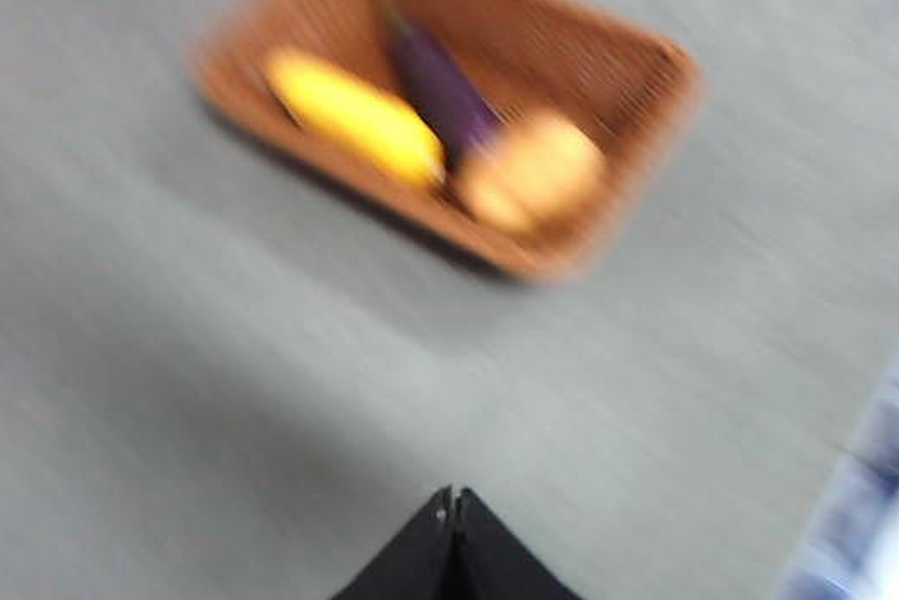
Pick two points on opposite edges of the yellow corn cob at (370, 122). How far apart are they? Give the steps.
Physical span ≈ 14.6 cm
Edge pixels: (266, 64), (443, 163)
Span in pixels = √((443 − 266)² + (163 − 64)²) = 203 px
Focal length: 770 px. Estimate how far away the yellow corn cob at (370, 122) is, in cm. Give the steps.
Depth = focal length × physical span / span in pixels = 770 × 14.6 / 203 = 55.4 cm
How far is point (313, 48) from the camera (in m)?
0.571
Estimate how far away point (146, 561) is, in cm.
44.5
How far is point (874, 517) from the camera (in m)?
0.424
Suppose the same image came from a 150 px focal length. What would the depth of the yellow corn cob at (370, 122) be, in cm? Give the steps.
Depth = focal length × physical span / span in pixels = 150 × 14.6 / 203 = 10.8 cm
